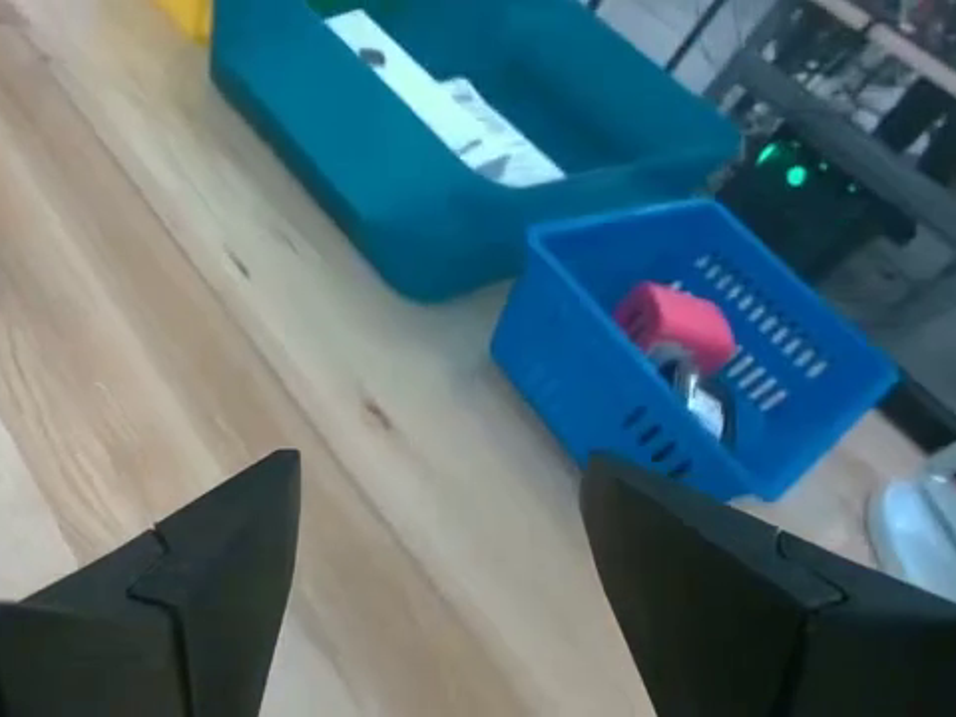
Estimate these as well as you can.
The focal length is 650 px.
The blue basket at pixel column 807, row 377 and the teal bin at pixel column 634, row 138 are 194mm apart.
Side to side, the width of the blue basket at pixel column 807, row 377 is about 113mm.
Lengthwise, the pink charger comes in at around 51mm.
